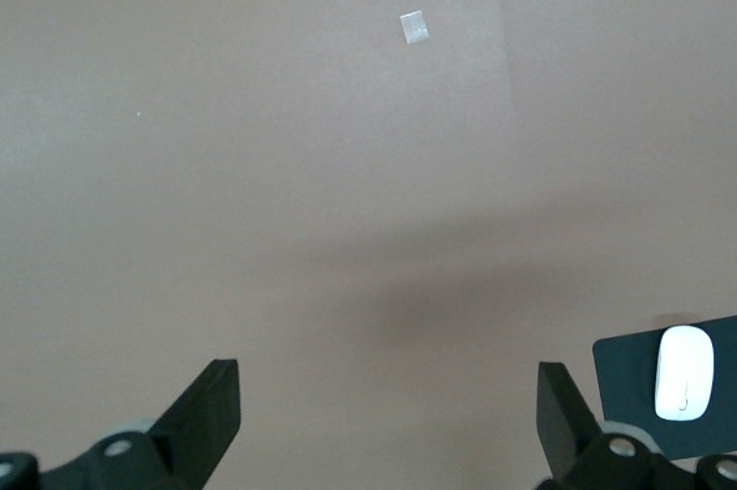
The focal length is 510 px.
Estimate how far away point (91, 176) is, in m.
0.578
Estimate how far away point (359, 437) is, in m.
0.603
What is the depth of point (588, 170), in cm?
54.6
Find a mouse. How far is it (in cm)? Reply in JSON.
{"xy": [685, 370], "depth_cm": 54.9}
